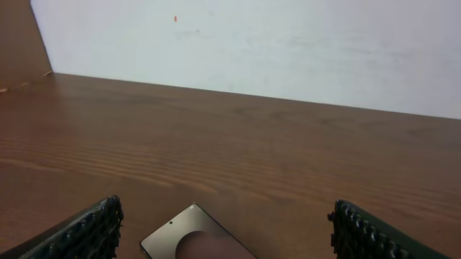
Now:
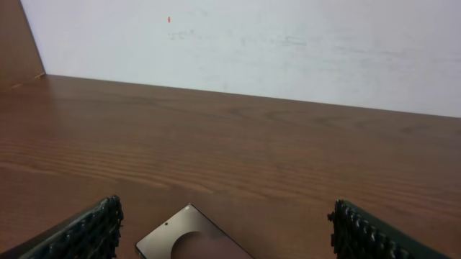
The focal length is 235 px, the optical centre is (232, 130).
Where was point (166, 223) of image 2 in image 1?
[170, 222]
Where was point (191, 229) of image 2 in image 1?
[196, 228]
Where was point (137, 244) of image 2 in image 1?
[141, 243]
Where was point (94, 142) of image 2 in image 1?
[99, 140]
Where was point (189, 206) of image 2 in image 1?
[193, 206]
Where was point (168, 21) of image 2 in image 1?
[175, 20]
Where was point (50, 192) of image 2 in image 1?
[56, 189]
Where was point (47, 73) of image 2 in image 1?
[54, 71]
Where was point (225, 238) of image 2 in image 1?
[229, 238]
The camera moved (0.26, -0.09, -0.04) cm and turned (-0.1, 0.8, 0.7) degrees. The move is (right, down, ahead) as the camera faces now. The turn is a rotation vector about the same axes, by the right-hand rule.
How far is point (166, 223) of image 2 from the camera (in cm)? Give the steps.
Match in image 1: (170, 222)
Lens distortion: small
Without the rotation = (170, 222) rotated by (0.1, -0.8, -0.7) degrees = (168, 223)
Disparity in x = 168 − 166 = 2 px, too small to triangulate
Estimated depth ≈ 26.2 cm
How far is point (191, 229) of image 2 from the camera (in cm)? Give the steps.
Match in image 1: (196, 228)
Lens distortion: small
Without the rotation = (196, 228) rotated by (0.1, -0.8, -0.7) degrees = (194, 228)
Disparity in x = 194 − 191 = 3 px, too small to triangulate
Estimated depth ≈ 25.8 cm
